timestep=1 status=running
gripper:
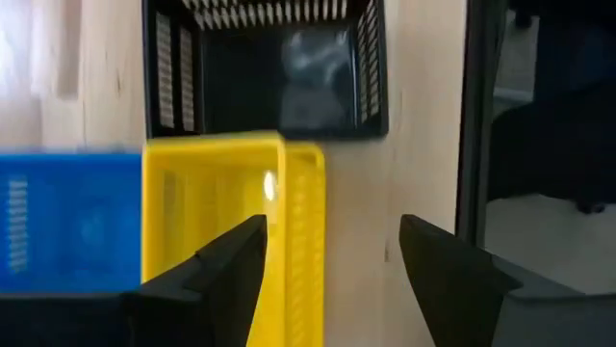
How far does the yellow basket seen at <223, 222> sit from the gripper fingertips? 162 millimeters.
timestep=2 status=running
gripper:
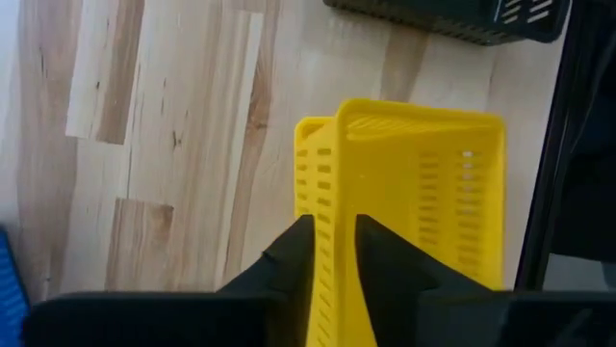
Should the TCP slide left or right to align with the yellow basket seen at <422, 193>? Right.
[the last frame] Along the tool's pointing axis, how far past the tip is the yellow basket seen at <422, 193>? 89 millimeters.
